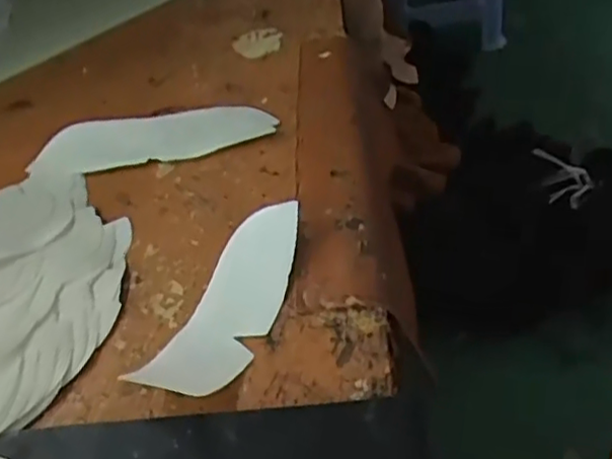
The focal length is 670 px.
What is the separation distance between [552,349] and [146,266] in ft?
2.944

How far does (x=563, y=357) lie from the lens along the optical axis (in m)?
1.178

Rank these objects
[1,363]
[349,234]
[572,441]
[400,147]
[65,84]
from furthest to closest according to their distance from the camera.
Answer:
[400,147]
[572,441]
[65,84]
[349,234]
[1,363]

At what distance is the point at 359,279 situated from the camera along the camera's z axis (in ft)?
1.498

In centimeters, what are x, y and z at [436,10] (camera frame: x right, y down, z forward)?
(28.8, -48.4, 148.7)

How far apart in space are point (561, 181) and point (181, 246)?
98.0cm

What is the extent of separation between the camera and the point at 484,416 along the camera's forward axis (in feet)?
3.337

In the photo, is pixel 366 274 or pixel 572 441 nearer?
pixel 366 274

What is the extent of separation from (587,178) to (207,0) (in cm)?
82.7

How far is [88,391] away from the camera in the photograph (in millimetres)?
427

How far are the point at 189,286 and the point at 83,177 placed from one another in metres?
0.159

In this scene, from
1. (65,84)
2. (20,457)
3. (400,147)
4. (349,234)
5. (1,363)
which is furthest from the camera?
(400,147)

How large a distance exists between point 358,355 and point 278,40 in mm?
380

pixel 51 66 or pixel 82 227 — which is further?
pixel 51 66

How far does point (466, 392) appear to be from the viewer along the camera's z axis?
102.3 cm

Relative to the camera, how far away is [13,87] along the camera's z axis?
2.157ft

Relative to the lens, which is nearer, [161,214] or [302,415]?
[302,415]

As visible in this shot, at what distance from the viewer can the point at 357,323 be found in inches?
17.22

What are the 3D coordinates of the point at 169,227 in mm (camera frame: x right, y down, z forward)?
(-106, -2, 517)

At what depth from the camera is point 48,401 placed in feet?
1.370

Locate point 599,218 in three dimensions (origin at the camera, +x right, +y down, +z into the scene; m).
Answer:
(0.526, -0.020, 1.196)

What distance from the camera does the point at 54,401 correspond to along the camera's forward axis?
0.425m

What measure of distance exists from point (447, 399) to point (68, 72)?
71.3 centimetres
